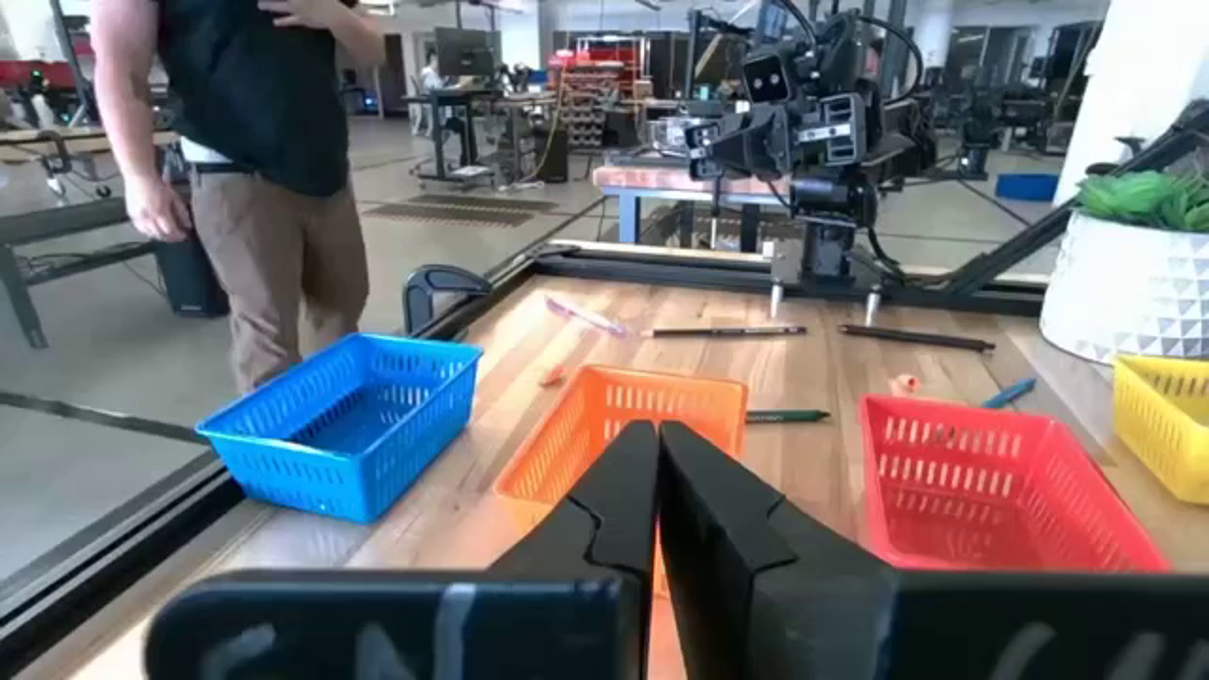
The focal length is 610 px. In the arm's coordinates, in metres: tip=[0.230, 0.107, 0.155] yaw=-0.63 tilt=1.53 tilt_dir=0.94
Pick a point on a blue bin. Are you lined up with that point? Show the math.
Blue bin: pixel (299, 456)
Going straight down, the gripper lands: below the image
Error right in the image ≈ -0.179 m
Error up in the image ≈ 0.189 m
Image right, in the arm's axes = (cos(yaw), sin(yaw)) = (cos(-0.63), sin(-0.63)) = (0.808, -0.589)
Image up, in the arm's axes = (-sin(yaw), cos(yaw)) = (0.589, 0.808)
Move = error right × image right + error up × image up = -0.179 × (0.808, -0.589) + 0.189 × (0.589, 0.808) = (-0.033, 0.258) m
New position = tip + move = (0.230, 0.107) + (-0.033, 0.258) = (0.197, 0.365) m
Distance to move = √((-0.033)² + 0.258²) = 0.260 m
Lined up (within 0.02 m)? 0.260 ≥ 0.02, so no
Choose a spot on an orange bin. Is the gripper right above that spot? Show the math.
Orange bin: pixel (611, 397)
Going straight down, the gripper lands: below the image
Error right in the image ≈ -0.008 m
Error up in the image ≈ 0.276 m
Image right, in the arm's axes = (cos(yaw), sin(yaw)) = (cos(-0.63), sin(-0.63)) = (0.808, -0.589)
Image up, in the arm's axes = (-sin(yaw), cos(yaw)) = (0.589, 0.808)
Move = error right × image right + error up × image up = -0.008 × (0.808, -0.589) + 0.276 × (0.589, 0.808) = (0.156, 0.228) m
New position = tip + move = (0.230, 0.107) + (0.156, 0.228) = (0.386, 0.335) m
Distance to move = √(0.156² + 0.228²) = 0.276 m
Lined up (within 0.02 m)? 0.276 ≥ 0.02, so no
